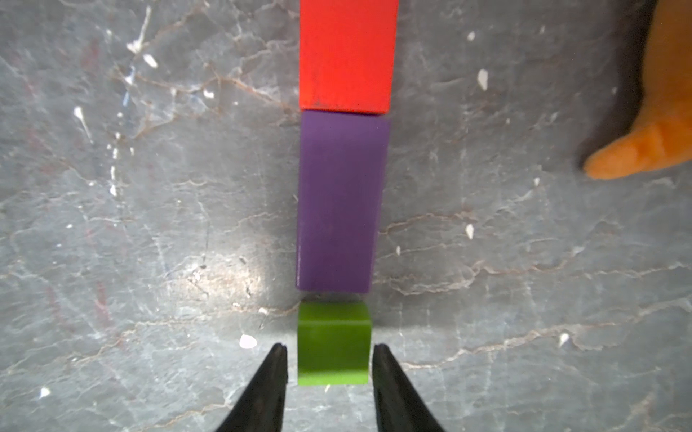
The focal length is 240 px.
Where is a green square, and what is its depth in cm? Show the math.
Position in the image: (332, 336)
Endpoints: (297, 343), (371, 343)
Size in the image = 371 - 297 = 74 px
True size ≈ 2.9 cm
Distance = focal length × true size / size in the image = 240 × 2.9 / 74 = 9.4 cm
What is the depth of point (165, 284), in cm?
10.5
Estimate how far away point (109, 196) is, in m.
0.095
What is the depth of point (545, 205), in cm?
10.6
